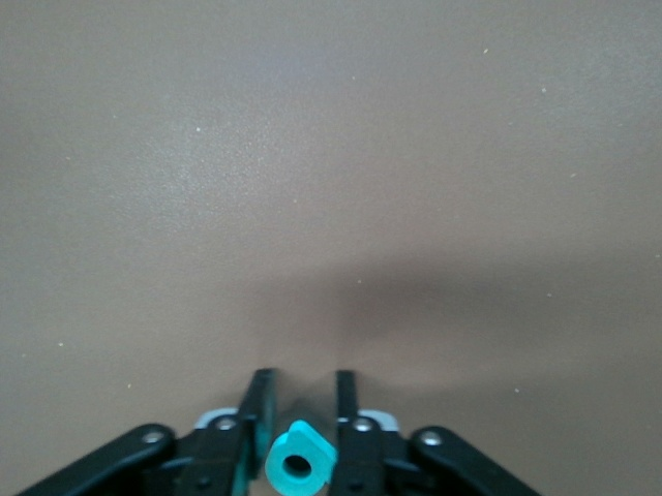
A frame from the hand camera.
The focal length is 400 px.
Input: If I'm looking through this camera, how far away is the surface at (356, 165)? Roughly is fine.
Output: Roughly 15 centimetres.
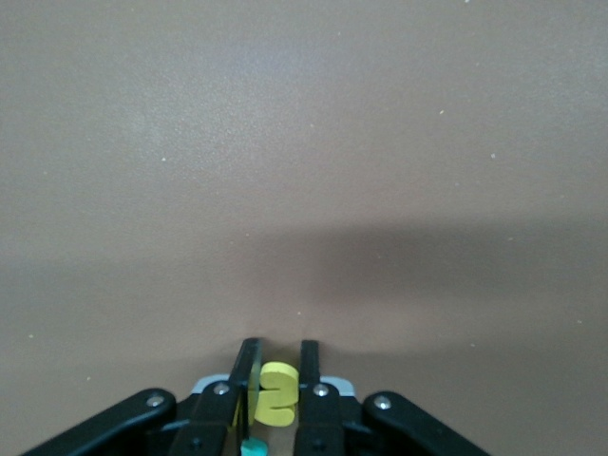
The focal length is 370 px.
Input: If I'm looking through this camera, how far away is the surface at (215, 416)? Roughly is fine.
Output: Roughly 10 centimetres.
